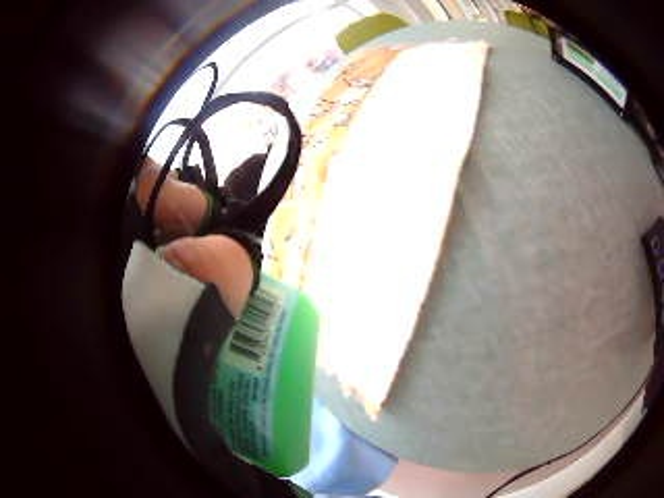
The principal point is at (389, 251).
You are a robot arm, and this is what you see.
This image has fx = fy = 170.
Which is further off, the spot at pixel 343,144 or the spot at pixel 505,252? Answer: spot at pixel 343,144
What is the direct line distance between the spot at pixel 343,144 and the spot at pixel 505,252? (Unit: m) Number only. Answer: 0.183
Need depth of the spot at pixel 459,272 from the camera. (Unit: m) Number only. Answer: 0.104
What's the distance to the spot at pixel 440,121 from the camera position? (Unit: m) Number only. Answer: 0.105
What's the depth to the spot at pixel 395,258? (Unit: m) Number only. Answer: 0.121
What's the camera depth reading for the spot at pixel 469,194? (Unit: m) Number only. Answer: 0.101
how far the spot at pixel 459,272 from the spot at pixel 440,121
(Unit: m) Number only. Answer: 0.118
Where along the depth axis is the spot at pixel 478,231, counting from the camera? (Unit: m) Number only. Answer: 0.098
